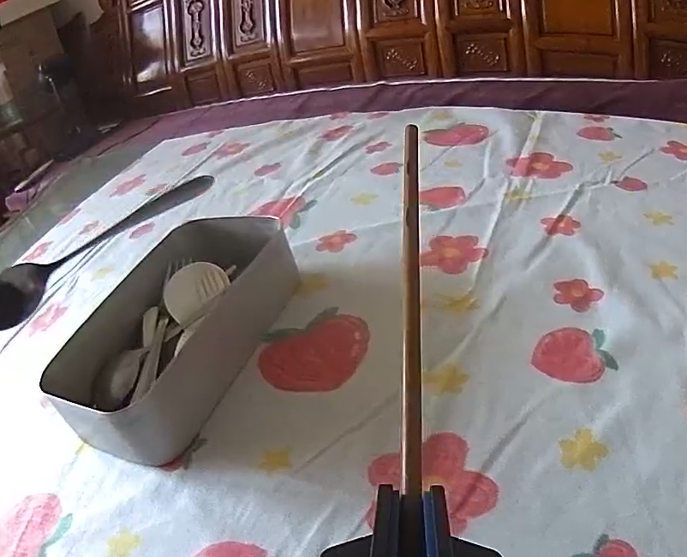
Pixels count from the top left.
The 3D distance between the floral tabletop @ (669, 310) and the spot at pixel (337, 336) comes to 23.3 cm.
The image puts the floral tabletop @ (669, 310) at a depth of 31.1 cm.
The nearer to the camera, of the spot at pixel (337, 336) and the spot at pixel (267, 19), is the spot at pixel (337, 336).
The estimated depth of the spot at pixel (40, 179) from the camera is 155.0 cm.
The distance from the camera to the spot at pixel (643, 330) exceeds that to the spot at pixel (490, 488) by 5.9 cm.
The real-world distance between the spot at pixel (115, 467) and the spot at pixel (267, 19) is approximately 148.7 cm.
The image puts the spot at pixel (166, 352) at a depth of 38.2 cm.
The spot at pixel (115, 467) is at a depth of 31.9 cm.
